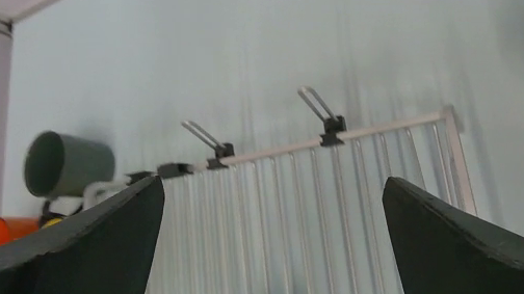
From the image, the width of the dark cup is estimated at eight centimetres.
Measured along its longest side, the dark cup is about twelve centimetres.
